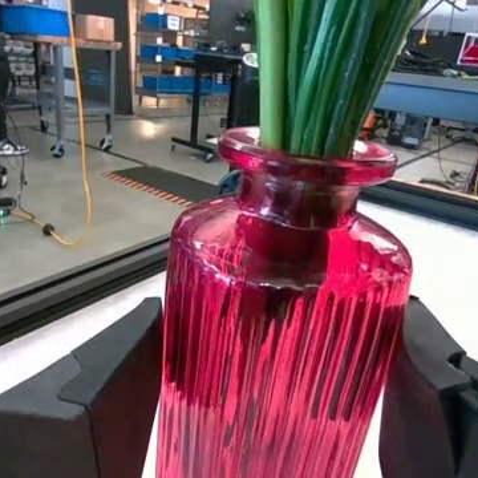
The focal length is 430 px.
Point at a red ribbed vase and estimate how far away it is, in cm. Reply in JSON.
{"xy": [287, 286], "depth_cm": 8.2}
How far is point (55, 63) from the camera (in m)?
3.556
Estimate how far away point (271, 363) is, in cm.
8.6
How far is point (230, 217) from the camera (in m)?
0.097
